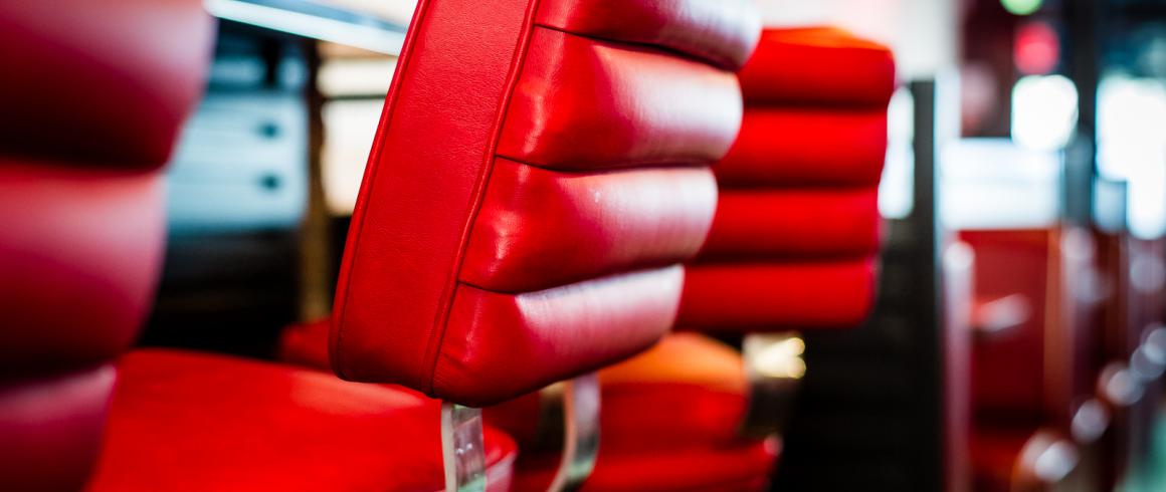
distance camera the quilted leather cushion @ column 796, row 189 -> 1.80 m
